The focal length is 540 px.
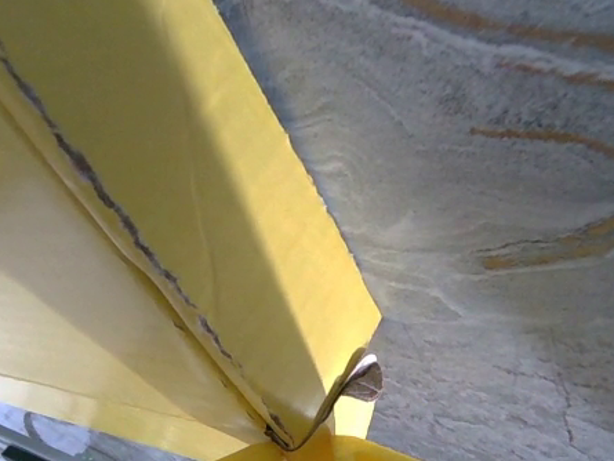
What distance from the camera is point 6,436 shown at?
0.440 m

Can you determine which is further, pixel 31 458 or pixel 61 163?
pixel 31 458

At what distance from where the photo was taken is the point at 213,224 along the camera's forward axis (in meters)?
0.074

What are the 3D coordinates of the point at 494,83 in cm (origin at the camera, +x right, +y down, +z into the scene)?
(2.2, -1.7, 6.4)

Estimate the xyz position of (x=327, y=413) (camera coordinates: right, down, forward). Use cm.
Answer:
(0.4, 3.2, 9.2)

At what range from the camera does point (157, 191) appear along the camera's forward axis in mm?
68

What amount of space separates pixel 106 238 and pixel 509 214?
0.053 meters

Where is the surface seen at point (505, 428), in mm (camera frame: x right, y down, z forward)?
(40, 40, 106)

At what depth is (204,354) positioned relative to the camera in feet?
0.251

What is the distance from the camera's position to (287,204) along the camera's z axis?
0.082m

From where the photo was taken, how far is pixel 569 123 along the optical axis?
0.205 ft

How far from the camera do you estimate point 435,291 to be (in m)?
0.090

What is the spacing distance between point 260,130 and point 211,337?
0.030m

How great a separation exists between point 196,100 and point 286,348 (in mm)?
39

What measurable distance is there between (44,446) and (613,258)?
435 millimetres

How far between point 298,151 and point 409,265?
0.086 ft

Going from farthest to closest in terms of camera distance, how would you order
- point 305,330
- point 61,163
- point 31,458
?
point 31,458
point 305,330
point 61,163

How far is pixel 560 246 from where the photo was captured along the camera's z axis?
7.3 centimetres

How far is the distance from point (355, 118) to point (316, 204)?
17 mm

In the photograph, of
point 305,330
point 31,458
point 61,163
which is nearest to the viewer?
point 61,163

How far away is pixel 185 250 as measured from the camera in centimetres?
7.1

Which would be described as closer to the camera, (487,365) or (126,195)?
(126,195)

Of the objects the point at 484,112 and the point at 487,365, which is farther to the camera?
the point at 487,365
